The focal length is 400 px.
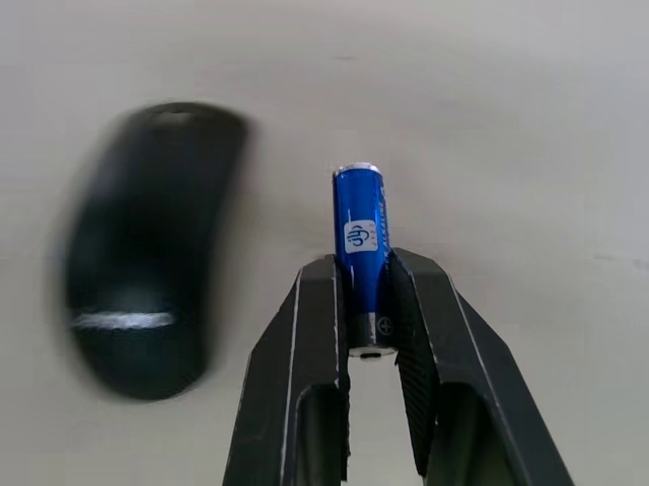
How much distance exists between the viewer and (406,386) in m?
0.074

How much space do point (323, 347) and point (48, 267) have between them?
123 mm

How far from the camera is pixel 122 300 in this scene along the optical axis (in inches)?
5.19

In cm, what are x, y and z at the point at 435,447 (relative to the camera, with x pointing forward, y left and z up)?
(6.3, -1.7, -3.3)

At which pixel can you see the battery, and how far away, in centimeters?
(362,244), 9.1 centimeters

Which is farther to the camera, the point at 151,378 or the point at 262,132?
the point at 262,132

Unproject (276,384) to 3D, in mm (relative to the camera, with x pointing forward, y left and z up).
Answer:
(59, 8, -22)

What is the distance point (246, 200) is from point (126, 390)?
0.075m

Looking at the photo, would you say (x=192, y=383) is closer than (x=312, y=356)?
No

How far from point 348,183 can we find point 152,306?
8.0 cm

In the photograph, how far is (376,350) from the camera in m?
0.081

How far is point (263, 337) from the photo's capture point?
67mm

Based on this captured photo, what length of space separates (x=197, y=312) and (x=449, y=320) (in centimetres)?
9.3

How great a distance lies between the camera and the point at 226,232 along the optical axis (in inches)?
5.63

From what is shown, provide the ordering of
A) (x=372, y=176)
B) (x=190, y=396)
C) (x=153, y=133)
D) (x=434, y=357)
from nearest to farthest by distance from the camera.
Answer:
(x=434, y=357)
(x=372, y=176)
(x=190, y=396)
(x=153, y=133)

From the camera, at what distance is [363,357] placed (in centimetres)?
8.4

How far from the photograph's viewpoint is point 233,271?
0.458 ft

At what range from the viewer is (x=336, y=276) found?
84mm
